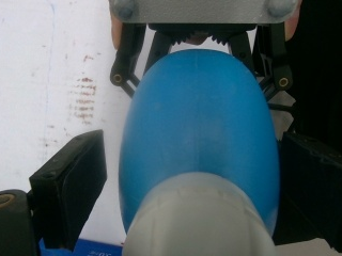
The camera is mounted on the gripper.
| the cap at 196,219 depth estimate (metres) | 0.056 |
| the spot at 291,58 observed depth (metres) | 0.424 |
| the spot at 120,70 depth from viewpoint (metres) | 0.162 |
